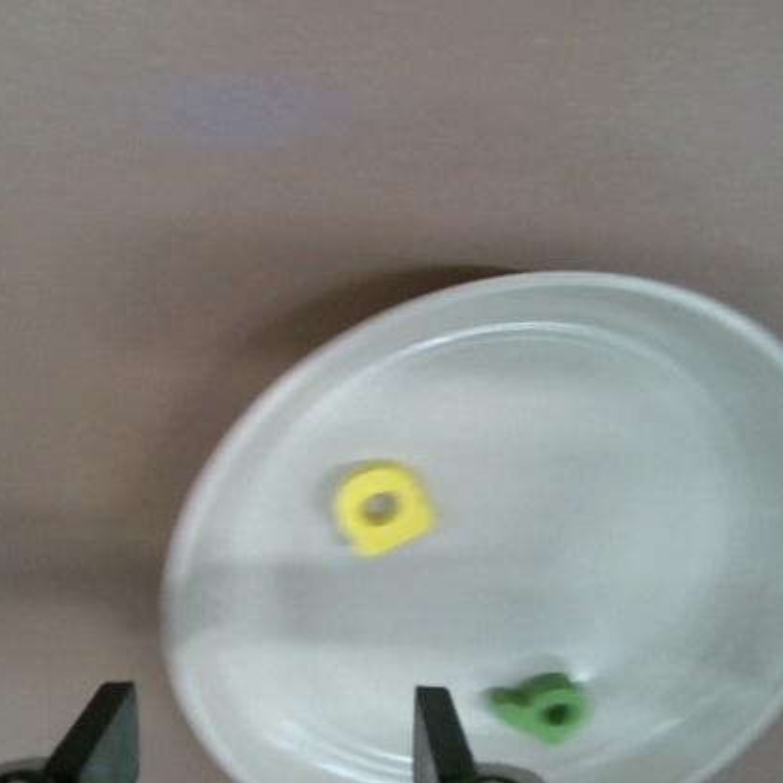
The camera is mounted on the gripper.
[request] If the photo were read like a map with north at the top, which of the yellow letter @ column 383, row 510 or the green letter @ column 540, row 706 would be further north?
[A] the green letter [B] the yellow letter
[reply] B
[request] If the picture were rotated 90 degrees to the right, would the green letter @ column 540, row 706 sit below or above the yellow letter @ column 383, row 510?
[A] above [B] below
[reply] B
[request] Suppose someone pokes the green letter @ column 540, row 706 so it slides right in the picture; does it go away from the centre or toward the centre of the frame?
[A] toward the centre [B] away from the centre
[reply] B
